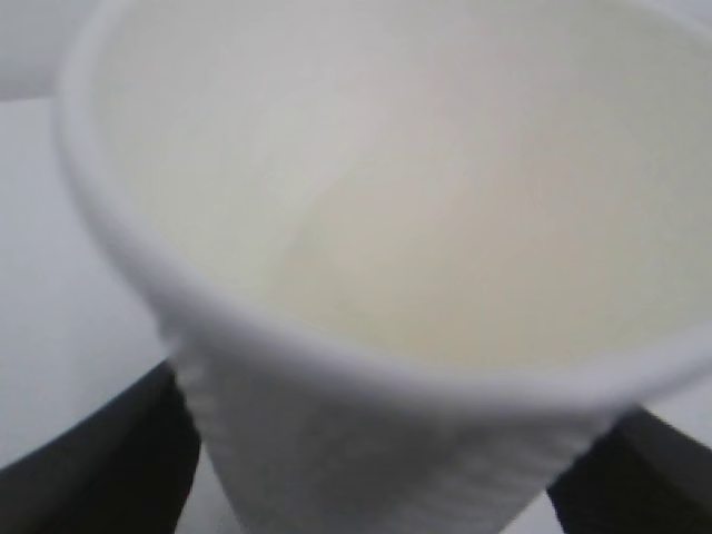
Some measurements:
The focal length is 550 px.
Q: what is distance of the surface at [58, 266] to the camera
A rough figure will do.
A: Close to 19 centimeters.
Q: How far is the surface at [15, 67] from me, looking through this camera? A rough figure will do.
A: 27 centimeters or so.
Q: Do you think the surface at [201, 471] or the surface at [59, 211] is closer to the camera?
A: I'd say the surface at [201, 471].
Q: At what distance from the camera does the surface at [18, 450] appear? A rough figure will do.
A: Roughly 14 centimeters.
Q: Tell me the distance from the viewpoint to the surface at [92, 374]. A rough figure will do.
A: Looks like 16 centimeters.
